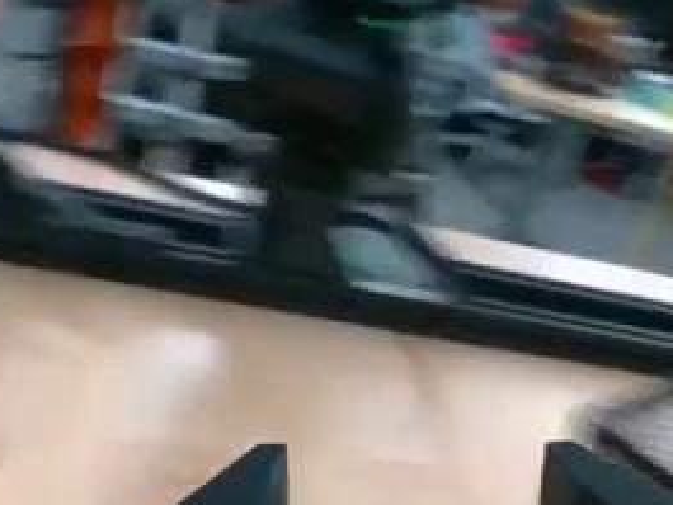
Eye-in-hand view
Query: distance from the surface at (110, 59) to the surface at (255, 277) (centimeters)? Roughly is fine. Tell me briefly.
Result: Roughly 187 cm.
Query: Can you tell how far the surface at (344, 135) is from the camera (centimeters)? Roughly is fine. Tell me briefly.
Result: Close to 40 cm.
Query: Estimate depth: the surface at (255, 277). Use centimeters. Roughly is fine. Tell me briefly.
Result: 42 cm or so.
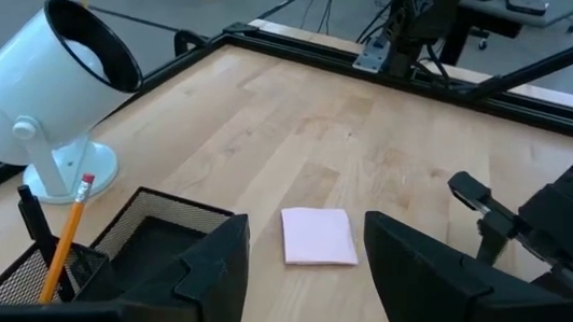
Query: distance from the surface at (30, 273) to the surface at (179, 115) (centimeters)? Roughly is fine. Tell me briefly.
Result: Roughly 35 cm.
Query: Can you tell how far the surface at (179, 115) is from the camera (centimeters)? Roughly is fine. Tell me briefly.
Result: Close to 54 cm.
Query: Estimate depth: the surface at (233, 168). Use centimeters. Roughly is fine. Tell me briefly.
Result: 46 cm or so.
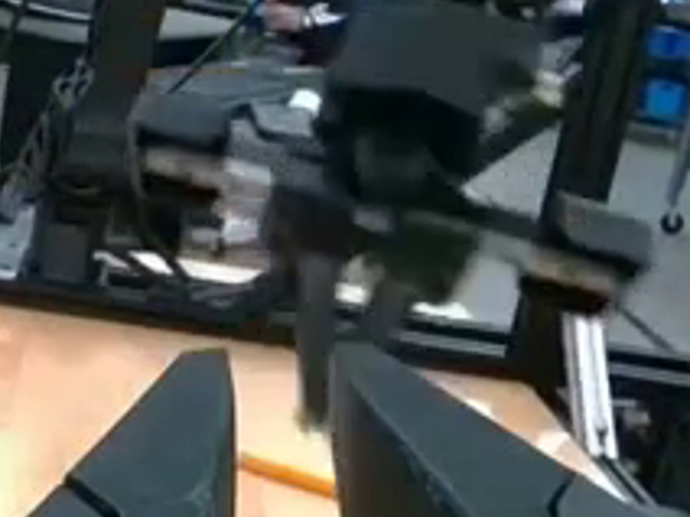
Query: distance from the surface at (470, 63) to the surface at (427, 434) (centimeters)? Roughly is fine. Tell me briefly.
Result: Roughly 27 cm.
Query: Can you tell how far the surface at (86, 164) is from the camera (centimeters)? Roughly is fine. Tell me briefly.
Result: Close to 73 cm.
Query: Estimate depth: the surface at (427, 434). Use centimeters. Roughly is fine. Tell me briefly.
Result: 8 cm or so.
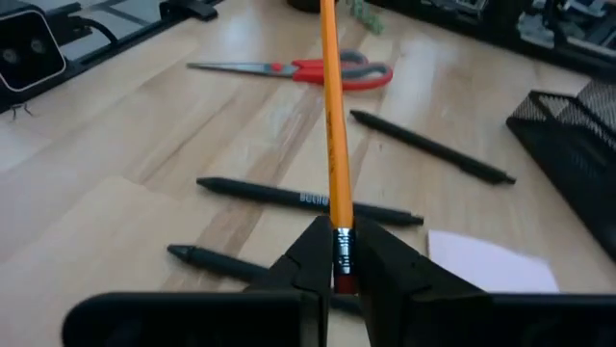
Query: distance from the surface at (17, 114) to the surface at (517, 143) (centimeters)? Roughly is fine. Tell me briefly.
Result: Roughly 41 cm.
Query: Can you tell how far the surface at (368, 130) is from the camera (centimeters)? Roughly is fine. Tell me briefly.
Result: Close to 26 cm.
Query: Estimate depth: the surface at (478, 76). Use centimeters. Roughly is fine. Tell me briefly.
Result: 39 cm or so.
